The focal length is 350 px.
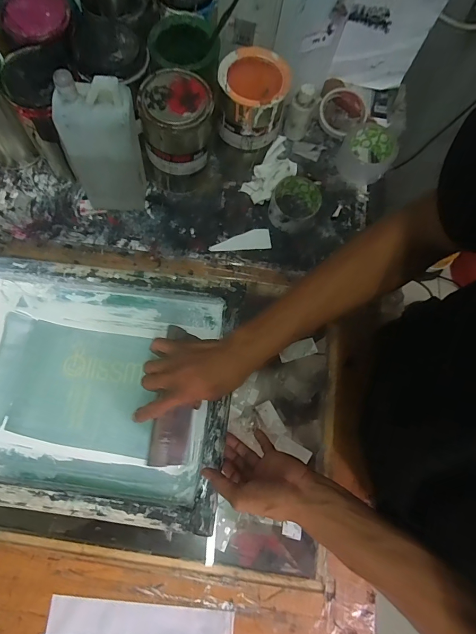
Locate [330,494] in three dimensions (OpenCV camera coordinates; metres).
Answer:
(0.096, 0.188, 0.366)

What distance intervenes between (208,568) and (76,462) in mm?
242

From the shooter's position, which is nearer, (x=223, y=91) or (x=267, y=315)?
(x=267, y=315)

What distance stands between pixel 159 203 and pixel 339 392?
44.9cm

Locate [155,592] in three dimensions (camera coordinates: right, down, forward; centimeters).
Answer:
(-11.5, 38.3, 45.0)

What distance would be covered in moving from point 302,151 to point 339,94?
0.451ft

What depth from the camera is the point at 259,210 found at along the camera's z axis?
2.089 feet

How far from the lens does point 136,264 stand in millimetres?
591

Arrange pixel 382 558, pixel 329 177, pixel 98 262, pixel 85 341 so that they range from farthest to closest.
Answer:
pixel 329 177 → pixel 98 262 → pixel 85 341 → pixel 382 558

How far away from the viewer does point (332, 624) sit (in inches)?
18.39

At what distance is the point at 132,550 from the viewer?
46.7 cm

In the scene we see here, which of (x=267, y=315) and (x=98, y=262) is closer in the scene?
(x=267, y=315)

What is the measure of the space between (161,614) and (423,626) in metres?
0.33

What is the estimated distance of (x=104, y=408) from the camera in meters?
0.50

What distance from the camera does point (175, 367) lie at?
0.42 metres

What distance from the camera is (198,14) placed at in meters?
0.57

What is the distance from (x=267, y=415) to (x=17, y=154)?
62.8cm

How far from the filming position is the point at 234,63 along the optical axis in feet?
1.84

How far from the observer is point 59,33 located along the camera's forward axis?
1.644 ft

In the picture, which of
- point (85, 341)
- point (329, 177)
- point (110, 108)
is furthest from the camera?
point (329, 177)

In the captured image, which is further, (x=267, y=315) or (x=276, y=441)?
(x=276, y=441)

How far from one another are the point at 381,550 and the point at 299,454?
20.1 cm

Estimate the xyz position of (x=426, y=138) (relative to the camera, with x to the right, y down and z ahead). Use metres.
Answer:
(0.528, -0.501, 1.066)
